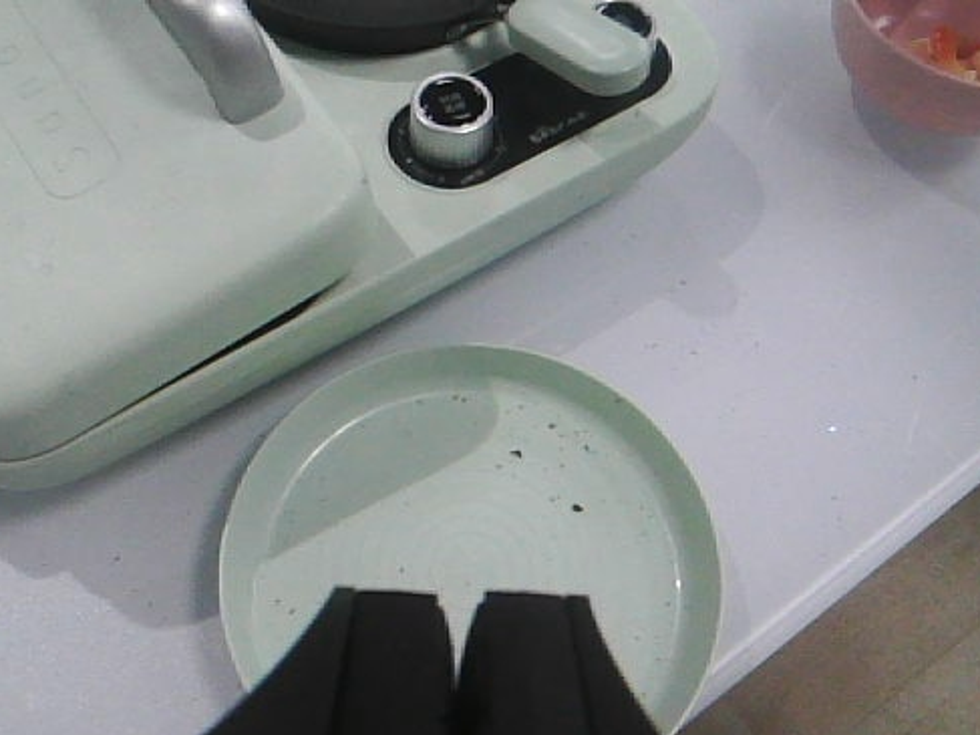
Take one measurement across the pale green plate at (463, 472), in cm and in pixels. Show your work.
True size: about 18.3 cm
Edges: (233, 500), (717, 556)
Size in pixels = sqrt((717 - 233)^2 + (556 - 500)^2) = 487 px
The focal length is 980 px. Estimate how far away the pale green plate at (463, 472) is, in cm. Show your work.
Depth = focal length * true size / size in pixels = 980 * 18.3 / 487 = 36.8 cm
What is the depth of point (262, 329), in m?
0.356
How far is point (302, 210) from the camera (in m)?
0.331
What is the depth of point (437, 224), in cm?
38.3
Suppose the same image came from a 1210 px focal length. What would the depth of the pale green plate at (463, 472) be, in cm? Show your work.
Depth = focal length * true size / size in pixels = 1210 * 18.3 / 487 = 45.5 cm
